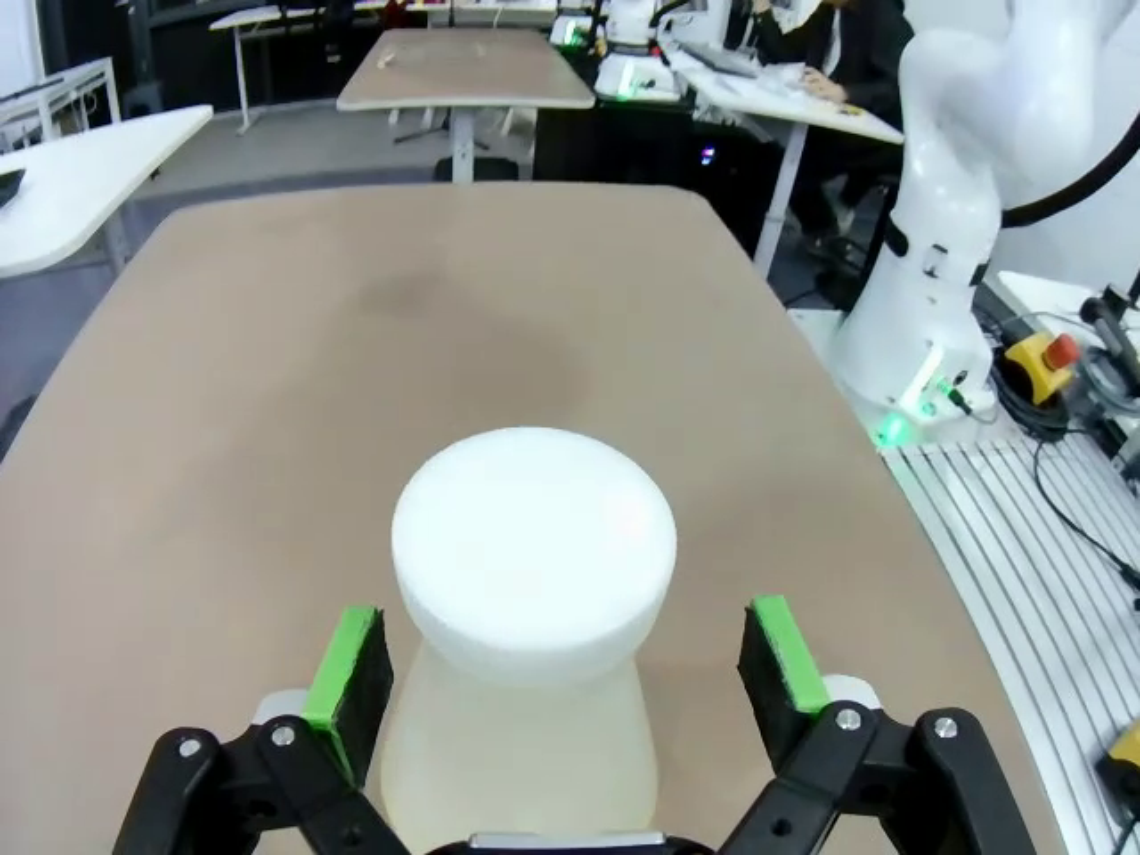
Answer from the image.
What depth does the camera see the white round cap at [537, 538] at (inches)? 4.2 in.
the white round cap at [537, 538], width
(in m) 0.048 m.
